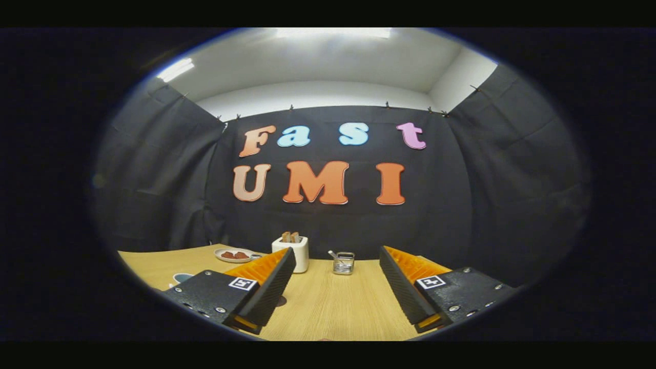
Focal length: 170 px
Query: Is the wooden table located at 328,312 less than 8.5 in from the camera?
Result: No
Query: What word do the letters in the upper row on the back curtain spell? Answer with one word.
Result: Fast
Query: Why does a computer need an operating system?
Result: It manages the hardware and lets other programs run and share the computer's resources.
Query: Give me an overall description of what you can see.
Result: Through a round fisheye view, I see my two black and orange jaws reaching in from the lower left and lower right. Beyond them are a white container holding brown items, a small clear or metallic container and a plate with reddish-brown pieces on it. Dark curtains surround the area, with large colourful letters on the back one and a pale ceiling with bright lights above.
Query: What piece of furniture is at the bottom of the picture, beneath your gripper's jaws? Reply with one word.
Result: Table
